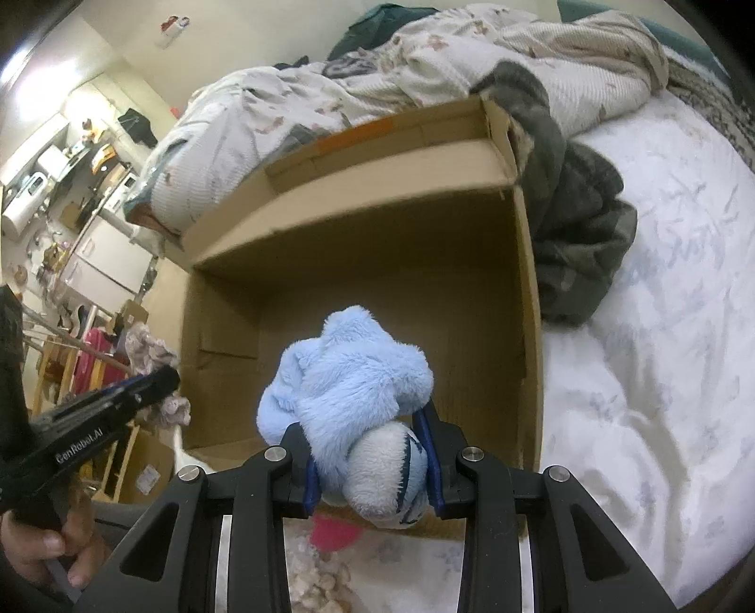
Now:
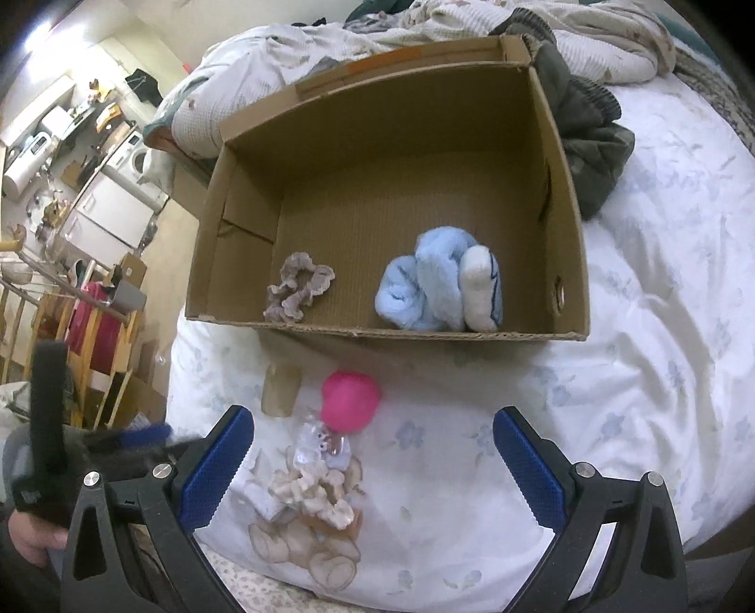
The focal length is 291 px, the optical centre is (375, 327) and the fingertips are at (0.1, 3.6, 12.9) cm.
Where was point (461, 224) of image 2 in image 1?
[436, 365]
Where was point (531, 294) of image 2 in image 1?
[503, 436]
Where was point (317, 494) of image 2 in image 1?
[312, 594]
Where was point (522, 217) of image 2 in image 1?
[501, 351]
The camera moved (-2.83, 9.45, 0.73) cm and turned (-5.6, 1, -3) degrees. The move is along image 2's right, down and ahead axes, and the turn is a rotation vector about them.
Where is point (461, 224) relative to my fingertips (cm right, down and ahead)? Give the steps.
In image 1: (436, 365)
Lens distortion: too large to triangulate
Depth by eye ≈ 23.1 cm
Right of the camera ≈ 7.4 cm
Down from the camera ≈ -8.8 cm
From the fingertips = (right, down, depth) - fingertips = (7.4, -8.8, 23.1) - (0.1, 3.6, 12.9) = (7.3, -12.4, 10.2) cm
If I closed now, would that point be between the fingertips? no
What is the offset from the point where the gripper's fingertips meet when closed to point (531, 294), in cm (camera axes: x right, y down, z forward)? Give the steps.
In image 1: (503, 436)
Lens distortion: too large to triangulate
Depth by eye ≈ 20.1 cm
Right of the camera ≈ 12.0 cm
Down from the camera ≈ -2.6 cm
From the fingertips = (right, down, depth) - fingertips = (12.0, -2.6, 20.1) - (0.1, 3.6, 12.9) = (11.9, -6.2, 7.2) cm
If I closed now, would that point be between the fingertips? no
